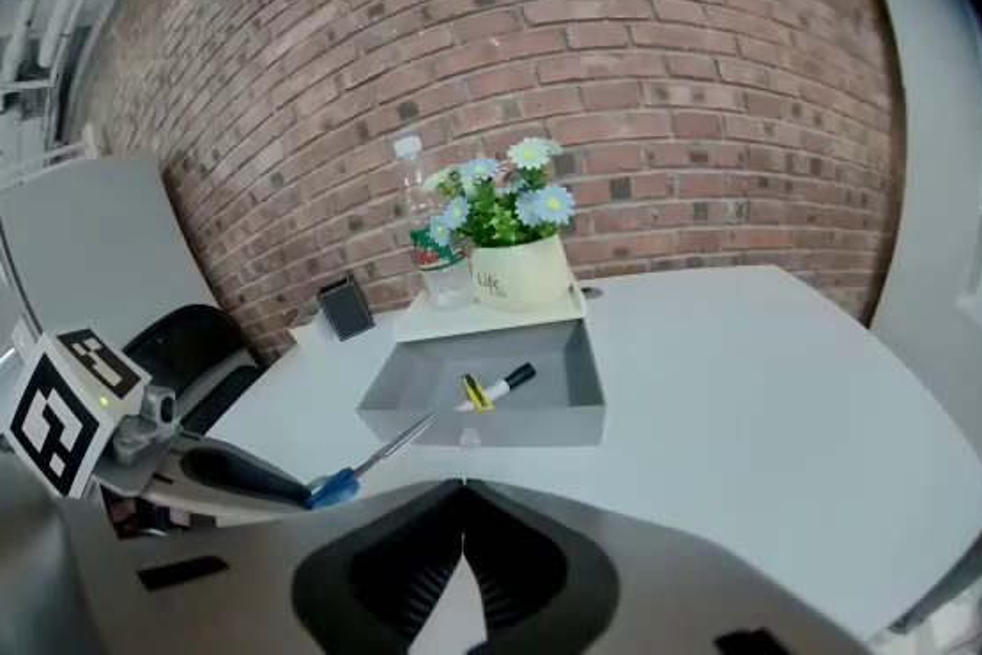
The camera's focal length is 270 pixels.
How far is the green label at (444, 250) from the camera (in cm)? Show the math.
Actual span ≈ 6.2 cm
Endpoints: (414, 250), (462, 250)
Span in pixels = 462 − 414 = 48 px
Distance from the camera = focal length × actual span ÷ span in pixels = 270 × 6.2 ÷ 48 = 34.9 cm
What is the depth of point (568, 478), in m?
0.209
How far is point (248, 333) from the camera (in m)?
0.822
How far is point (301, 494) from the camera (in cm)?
16.1
